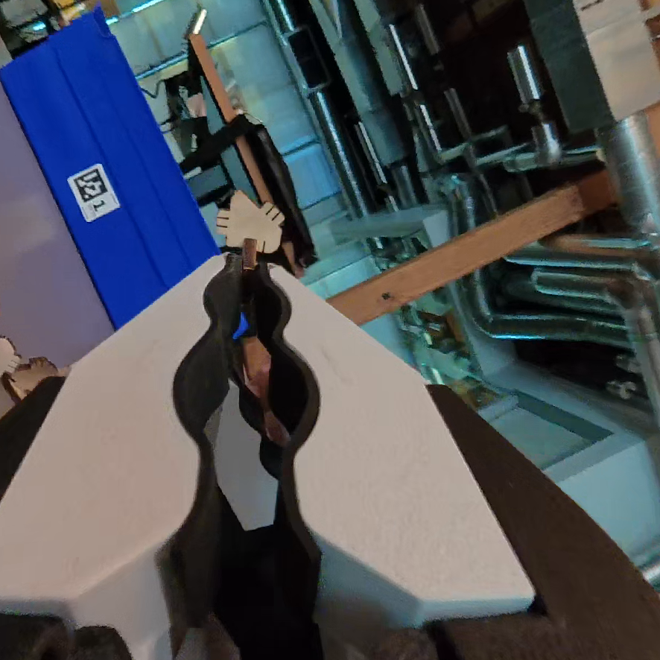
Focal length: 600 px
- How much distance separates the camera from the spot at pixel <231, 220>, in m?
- 0.145 m or so.
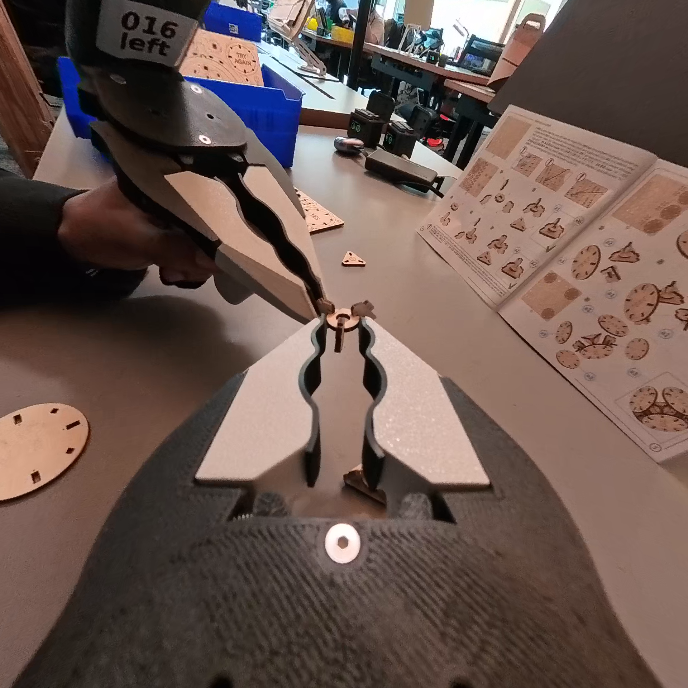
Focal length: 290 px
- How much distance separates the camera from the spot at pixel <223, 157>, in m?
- 0.163 m or so.
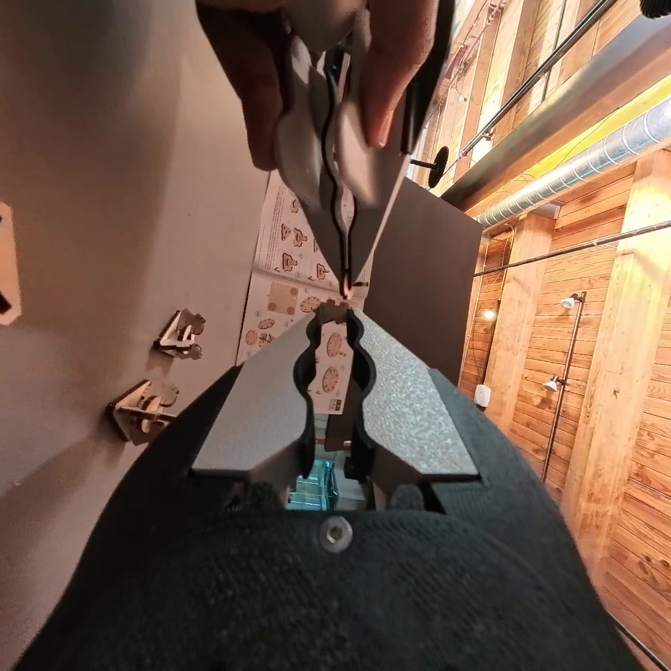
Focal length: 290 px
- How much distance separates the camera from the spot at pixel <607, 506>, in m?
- 2.224 m or so.
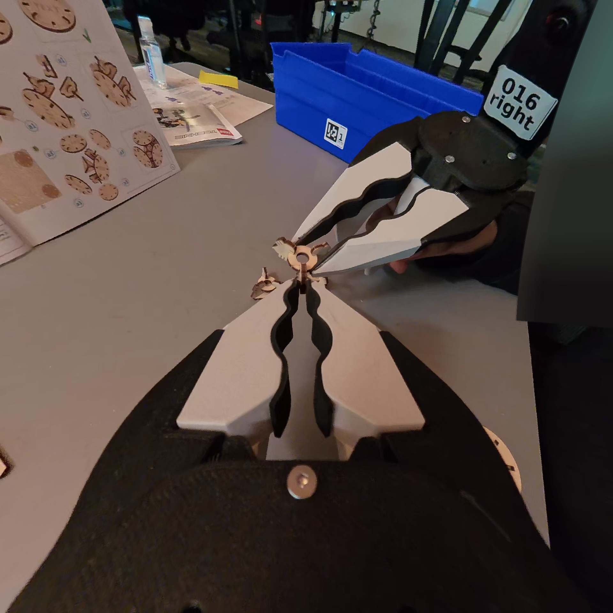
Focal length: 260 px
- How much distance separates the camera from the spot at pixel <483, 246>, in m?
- 0.244 m or so.
